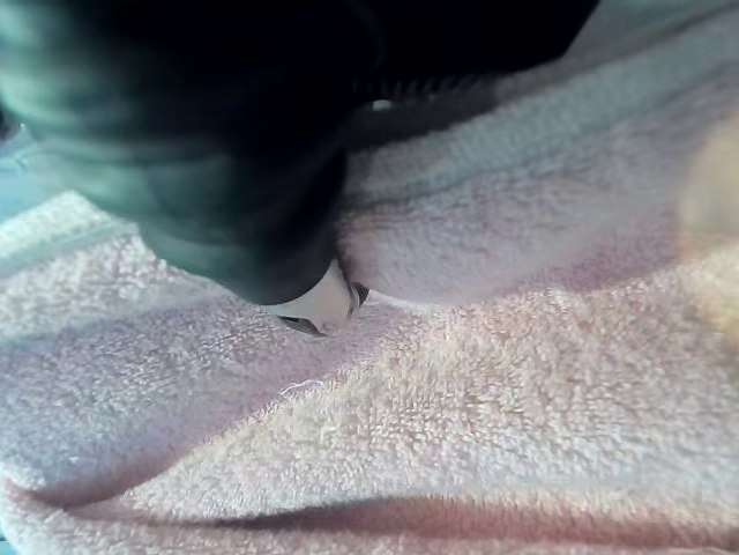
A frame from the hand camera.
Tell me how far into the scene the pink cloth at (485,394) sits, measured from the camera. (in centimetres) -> 10.6 cm.
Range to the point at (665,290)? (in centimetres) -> I'd say 10.8 cm.
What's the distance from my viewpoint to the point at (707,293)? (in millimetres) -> Its depth is about 105 mm.
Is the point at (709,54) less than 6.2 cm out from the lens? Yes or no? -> no
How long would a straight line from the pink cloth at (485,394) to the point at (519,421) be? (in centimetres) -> Close to 1.2 cm.
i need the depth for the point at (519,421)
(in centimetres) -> Looks like 10.3 cm.
